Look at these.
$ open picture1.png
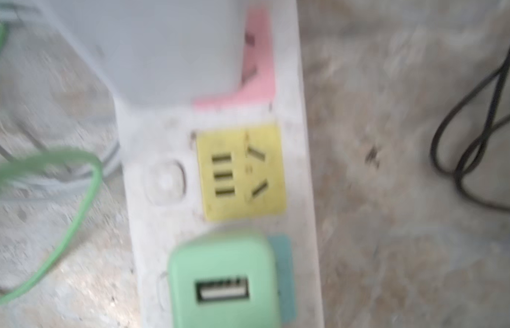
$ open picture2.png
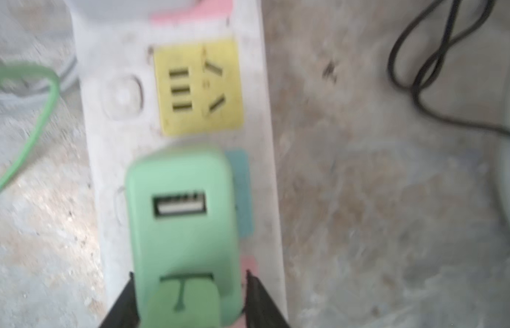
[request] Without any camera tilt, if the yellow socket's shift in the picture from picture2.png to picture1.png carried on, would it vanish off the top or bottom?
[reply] Bottom
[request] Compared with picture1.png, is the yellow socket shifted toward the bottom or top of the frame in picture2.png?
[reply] Top
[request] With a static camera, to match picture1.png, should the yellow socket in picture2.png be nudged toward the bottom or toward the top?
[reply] Toward the bottom
